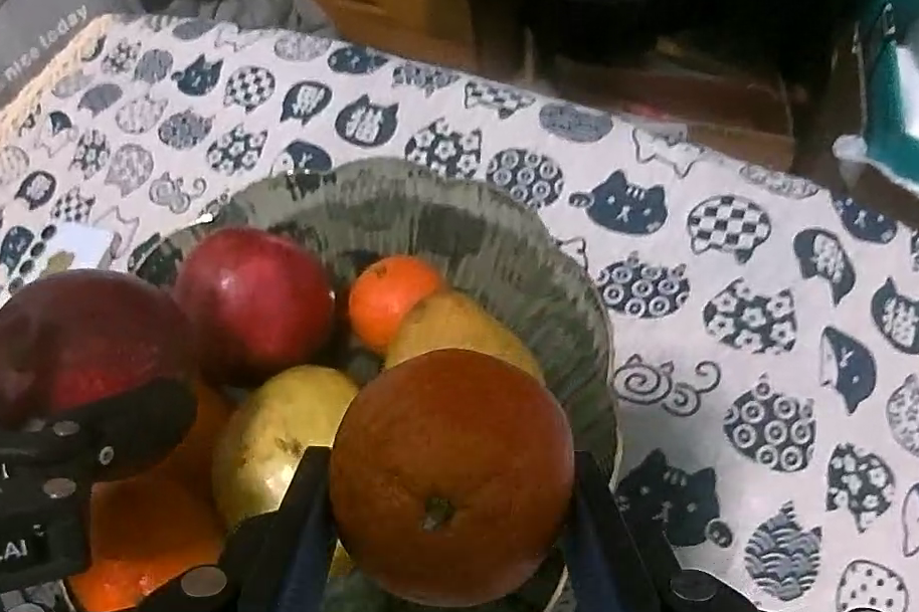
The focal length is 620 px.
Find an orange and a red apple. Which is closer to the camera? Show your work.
Orange: pixel (392, 285), depth: about 25.2 cm
Red apple: pixel (73, 340), depth: about 14.7 cm
Depths: 14.7 < 25.2
Answer: red apple
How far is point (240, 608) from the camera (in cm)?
7.0
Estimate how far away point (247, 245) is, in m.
0.241
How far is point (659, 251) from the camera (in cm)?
27.4
